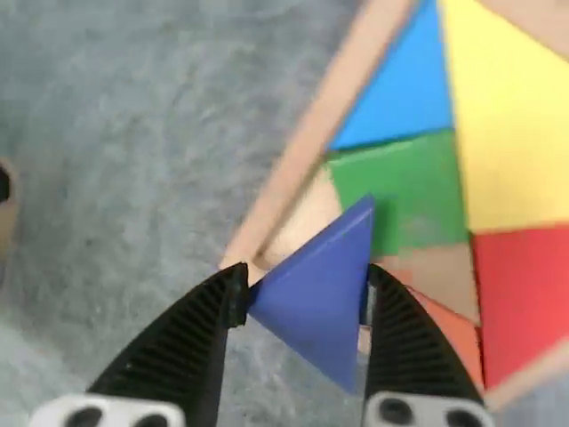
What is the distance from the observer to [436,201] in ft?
0.414

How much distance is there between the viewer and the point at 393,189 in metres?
0.126

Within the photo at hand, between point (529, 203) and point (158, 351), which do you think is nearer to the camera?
point (158, 351)

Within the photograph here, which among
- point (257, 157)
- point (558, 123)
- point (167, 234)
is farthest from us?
point (167, 234)

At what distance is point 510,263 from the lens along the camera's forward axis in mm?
132

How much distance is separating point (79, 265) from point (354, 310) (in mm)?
119

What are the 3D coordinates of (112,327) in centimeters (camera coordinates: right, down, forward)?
(-7.7, 5.5, 18.7)

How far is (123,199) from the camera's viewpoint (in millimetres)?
152

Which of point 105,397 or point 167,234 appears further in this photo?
point 167,234

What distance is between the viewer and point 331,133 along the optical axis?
125mm

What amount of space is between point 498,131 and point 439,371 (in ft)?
0.226

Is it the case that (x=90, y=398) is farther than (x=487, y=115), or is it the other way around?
(x=487, y=115)

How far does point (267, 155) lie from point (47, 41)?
0.077 m

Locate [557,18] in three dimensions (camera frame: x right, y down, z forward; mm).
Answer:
(69, -47, 99)

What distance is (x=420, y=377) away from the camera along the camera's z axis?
83 mm

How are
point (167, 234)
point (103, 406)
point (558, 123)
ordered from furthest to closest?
point (167, 234) > point (558, 123) > point (103, 406)

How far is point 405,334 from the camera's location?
9.4cm

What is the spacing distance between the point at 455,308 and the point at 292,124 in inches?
3.43

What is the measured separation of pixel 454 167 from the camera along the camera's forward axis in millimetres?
121

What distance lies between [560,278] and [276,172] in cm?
9.9

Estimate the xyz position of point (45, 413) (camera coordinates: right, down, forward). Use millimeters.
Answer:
(-42, 36, 72)

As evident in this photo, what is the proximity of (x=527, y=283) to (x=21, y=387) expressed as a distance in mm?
246

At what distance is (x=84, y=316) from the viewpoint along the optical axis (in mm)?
185
